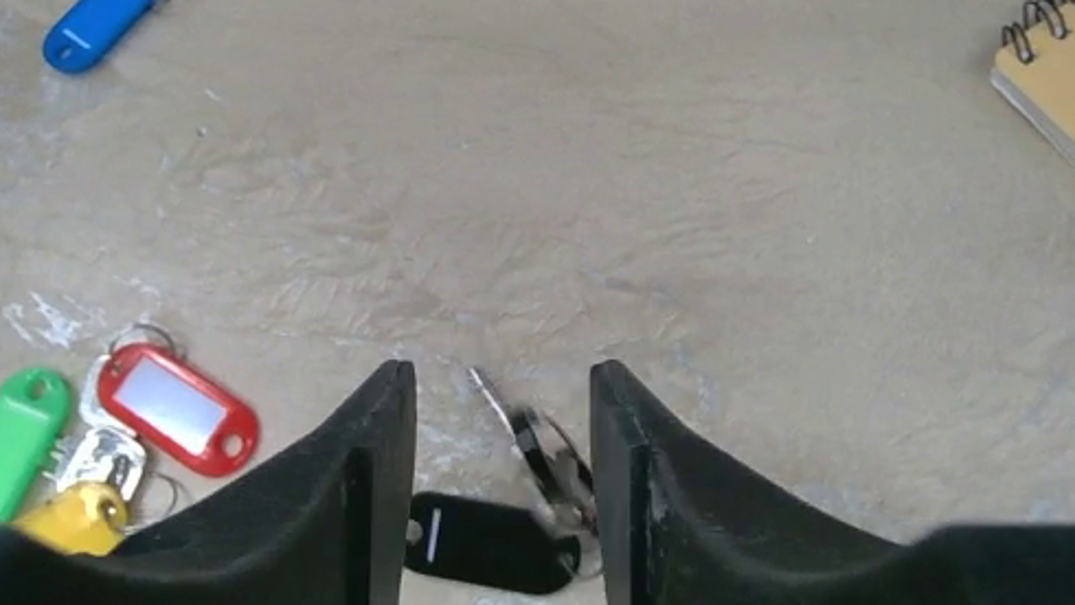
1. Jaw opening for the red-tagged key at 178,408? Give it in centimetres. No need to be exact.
2 cm.
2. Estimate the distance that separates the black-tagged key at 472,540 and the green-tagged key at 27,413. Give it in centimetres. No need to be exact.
13 cm.
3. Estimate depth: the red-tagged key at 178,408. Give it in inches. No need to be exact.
9 in.
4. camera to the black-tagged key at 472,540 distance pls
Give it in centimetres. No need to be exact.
22 cm.
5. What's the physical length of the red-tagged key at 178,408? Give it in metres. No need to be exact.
0.05 m.
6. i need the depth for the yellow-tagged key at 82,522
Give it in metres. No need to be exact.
0.22 m.
